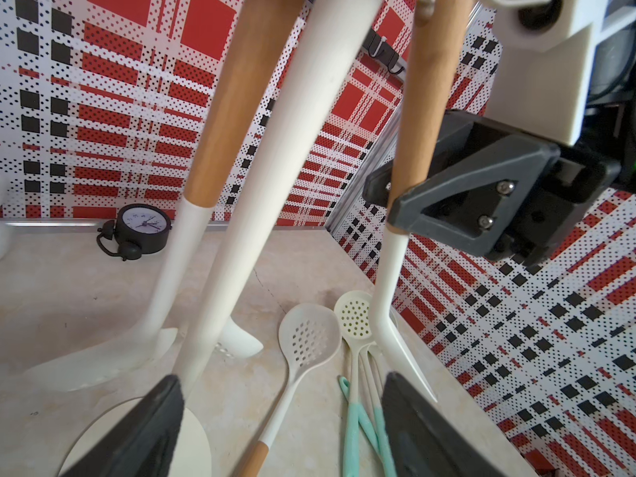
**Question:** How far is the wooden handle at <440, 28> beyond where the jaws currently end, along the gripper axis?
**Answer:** I'd say 0.057 m.

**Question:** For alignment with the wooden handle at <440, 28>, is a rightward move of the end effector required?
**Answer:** Yep.

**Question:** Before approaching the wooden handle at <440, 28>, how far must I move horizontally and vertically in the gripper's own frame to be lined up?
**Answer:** It's 0.058 m right and 0.107 m up in the gripper's frame.

